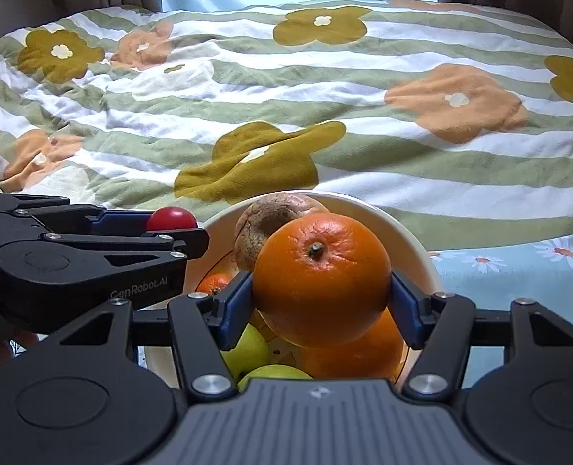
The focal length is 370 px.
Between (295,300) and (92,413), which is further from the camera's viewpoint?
(295,300)

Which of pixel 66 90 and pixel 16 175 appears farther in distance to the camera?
pixel 66 90

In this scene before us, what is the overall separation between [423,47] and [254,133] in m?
0.47

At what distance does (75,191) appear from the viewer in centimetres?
67.3

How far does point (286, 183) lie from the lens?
0.57 meters

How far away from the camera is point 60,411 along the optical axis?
48mm

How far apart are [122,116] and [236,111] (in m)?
0.31

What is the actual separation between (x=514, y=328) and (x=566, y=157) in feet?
2.02

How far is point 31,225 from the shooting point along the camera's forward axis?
0.15 m

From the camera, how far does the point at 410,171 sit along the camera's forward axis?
0.55 m

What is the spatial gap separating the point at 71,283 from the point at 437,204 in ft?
1.65

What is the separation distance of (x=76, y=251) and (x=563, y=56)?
3.586 ft

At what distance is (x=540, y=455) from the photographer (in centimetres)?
3.6

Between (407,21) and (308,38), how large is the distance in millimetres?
277

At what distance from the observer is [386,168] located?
22.24 inches

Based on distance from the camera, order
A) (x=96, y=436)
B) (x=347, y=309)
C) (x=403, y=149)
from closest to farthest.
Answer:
(x=96, y=436)
(x=347, y=309)
(x=403, y=149)

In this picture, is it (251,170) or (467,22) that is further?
(467,22)

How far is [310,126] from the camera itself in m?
0.67

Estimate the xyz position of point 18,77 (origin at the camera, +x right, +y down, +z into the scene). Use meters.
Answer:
(-0.854, -0.446, 0.847)

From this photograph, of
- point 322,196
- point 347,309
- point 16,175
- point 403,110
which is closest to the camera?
point 347,309

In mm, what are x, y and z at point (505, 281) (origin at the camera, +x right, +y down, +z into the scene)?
(164, 42, 243)

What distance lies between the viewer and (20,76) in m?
0.85

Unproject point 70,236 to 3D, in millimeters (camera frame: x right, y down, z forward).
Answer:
(-97, 4, 146)
